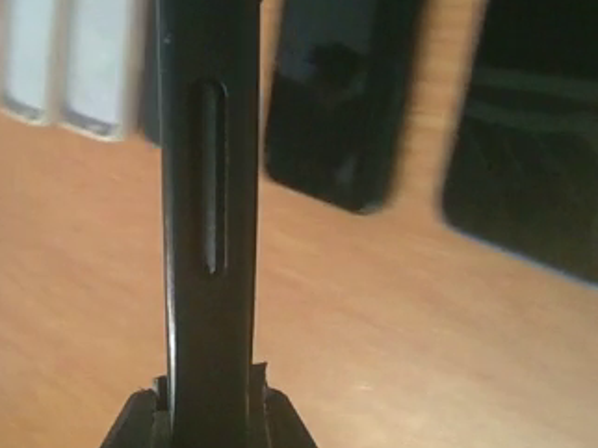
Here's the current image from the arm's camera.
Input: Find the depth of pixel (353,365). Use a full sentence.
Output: Pixel (353,365) sits 31.5 cm from the camera.
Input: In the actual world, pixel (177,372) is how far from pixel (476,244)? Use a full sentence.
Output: A string stretched from pixel (177,372) to pixel (476,244) would measure 21.2 cm.
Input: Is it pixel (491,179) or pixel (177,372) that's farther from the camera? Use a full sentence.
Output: Of the pair pixel (491,179) and pixel (177,372), the one farther out is pixel (491,179).
